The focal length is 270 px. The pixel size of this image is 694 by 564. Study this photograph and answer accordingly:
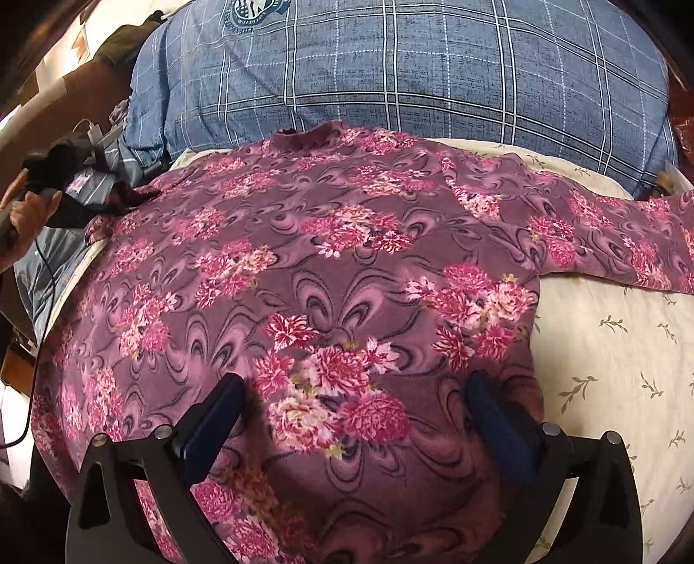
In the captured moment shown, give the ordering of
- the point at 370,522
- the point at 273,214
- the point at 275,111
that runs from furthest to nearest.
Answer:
the point at 275,111 → the point at 273,214 → the point at 370,522

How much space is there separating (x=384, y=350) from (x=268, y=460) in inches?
2.43

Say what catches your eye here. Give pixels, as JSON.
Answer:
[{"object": "blue plaid quilt", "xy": [391, 65]}, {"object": "cream sheet", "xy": [607, 347]}]

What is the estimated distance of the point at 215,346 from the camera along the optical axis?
0.112m

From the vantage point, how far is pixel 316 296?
120 millimetres

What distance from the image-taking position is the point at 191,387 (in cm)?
10.3

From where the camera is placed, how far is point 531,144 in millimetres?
212

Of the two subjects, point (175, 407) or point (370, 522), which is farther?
point (175, 407)

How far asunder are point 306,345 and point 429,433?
0.059m

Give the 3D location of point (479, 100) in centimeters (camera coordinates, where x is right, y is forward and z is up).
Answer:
(13.9, 20.8, 21.3)

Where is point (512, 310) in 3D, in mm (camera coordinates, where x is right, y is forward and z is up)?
(69, 100, -7)

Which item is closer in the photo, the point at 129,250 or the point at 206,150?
the point at 129,250

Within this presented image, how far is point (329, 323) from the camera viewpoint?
110mm

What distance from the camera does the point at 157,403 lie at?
0.323 feet

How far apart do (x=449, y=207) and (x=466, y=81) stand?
20.0 centimetres

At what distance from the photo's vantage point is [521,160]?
19.2cm

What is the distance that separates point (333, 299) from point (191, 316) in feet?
0.264

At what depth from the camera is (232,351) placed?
0.356ft
